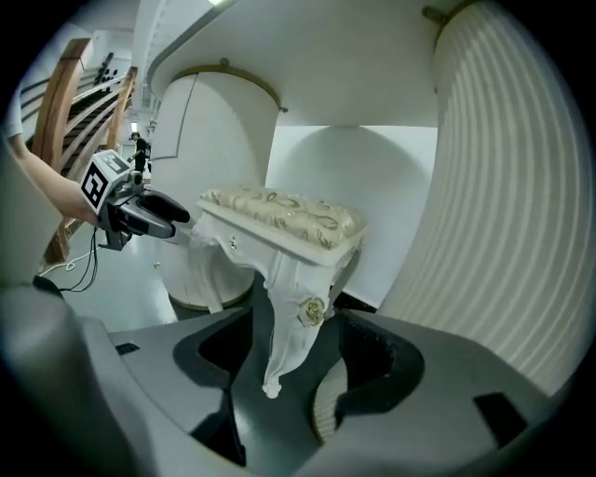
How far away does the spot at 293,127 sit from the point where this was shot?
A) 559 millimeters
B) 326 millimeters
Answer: A)
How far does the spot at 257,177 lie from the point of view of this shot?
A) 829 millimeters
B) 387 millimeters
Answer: B)
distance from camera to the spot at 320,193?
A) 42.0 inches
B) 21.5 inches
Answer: B)
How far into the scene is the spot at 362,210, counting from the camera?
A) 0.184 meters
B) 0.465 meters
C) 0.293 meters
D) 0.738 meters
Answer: B)
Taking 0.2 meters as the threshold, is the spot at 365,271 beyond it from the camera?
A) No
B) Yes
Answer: B)
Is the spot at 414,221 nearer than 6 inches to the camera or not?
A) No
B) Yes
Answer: A)
